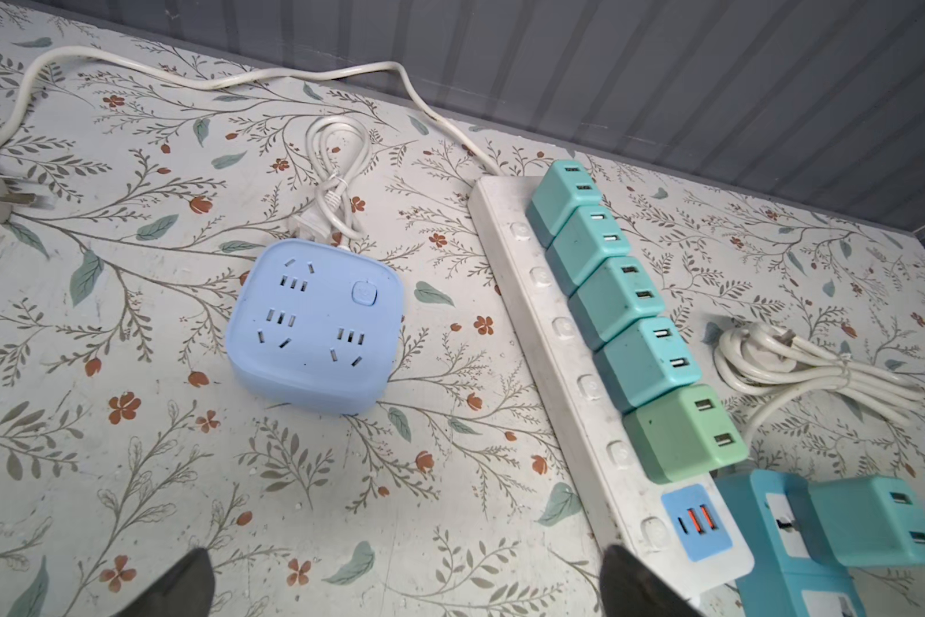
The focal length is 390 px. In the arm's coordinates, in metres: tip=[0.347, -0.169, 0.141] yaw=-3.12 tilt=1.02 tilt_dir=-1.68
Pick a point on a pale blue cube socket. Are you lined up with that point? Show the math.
Pale blue cube socket: at (316, 327)
Spot straight below the gripper: (350, 586)
Error right in the image ≈ -0.031 m
Error up in the image ≈ 0.125 m
Image right, in the arm's axes = (cos(yaw), sin(yaw)) = (cos(-3.12), sin(-3.12)) = (-1.000, -0.022)
Image up, in the arm's axes = (-sin(yaw), cos(yaw)) = (0.022, -1.000)
Move = error right * image right + error up * image up = -0.031 * (-1.000, -0.022) + 0.125 * (0.022, -1.000) = (0.034, -0.124) m
Target = tip + move = (0.347, -0.169) + (0.034, -0.124) = (0.381, -0.293) m
Length of the move = sqrt(0.034^2 + (-0.124)^2) = 0.129 m
Lined up (within 0.02 m)? 0.129 >= 0.02, so no
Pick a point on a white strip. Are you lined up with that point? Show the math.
White strip: at (564, 366)
Spot straight below the gripper: (350, 586)
Error right in the image ≈ 0.132 m
Error up in the image ≈ 0.117 m
Image right, in the arm's axes = (cos(yaw), sin(yaw)) = (cos(-3.12), sin(-3.12)) = (-1.000, -0.022)
Image up, in the arm's axes = (-sin(yaw), cos(yaw)) = (0.022, -1.000)
Move = error right * image right + error up * image up = 0.132 * (-1.000, -0.022) + 0.117 * (0.022, -1.000) = (-0.129, -0.120) m
Target = tip + move = (0.347, -0.169) + (-0.129, -0.120) = (0.218, -0.289) m
Length of the move = sqrt((-0.129)^2 + (-0.120)^2) = 0.176 m
Lined up (within 0.02 m)? 0.176 >= 0.02, so no
